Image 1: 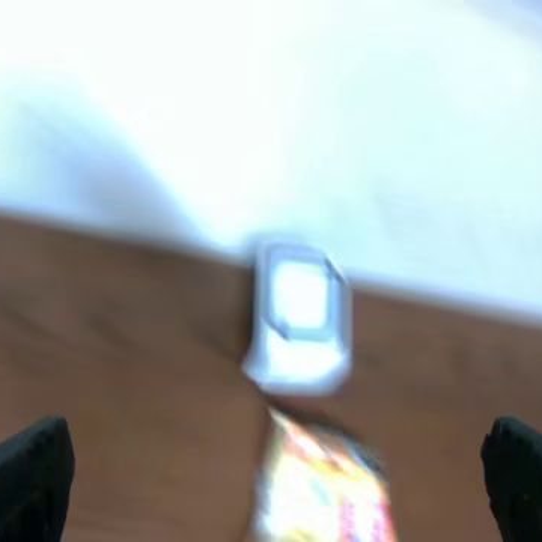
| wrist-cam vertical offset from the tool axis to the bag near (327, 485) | down 29.5 cm |
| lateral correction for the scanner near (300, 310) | right 2.5 cm |
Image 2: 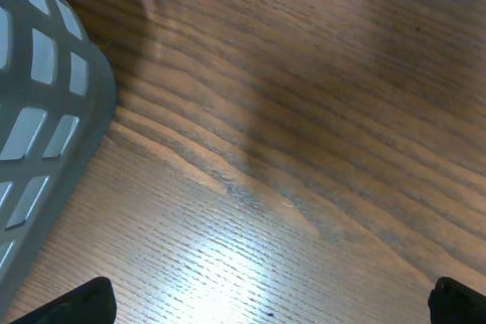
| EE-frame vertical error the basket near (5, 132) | up 3.9 cm |
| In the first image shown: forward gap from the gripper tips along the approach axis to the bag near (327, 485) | 24.1 cm |
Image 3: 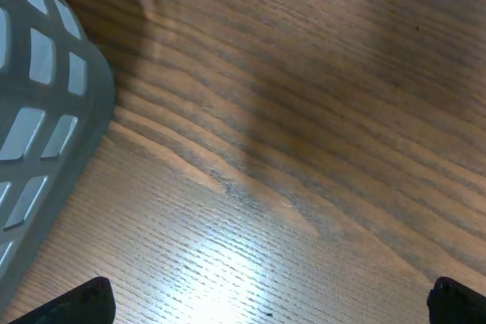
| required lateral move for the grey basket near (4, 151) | left |
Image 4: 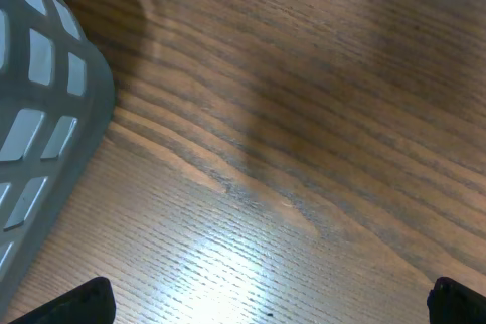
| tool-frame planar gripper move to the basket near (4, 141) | left 9.1 cm; up 3.5 cm |
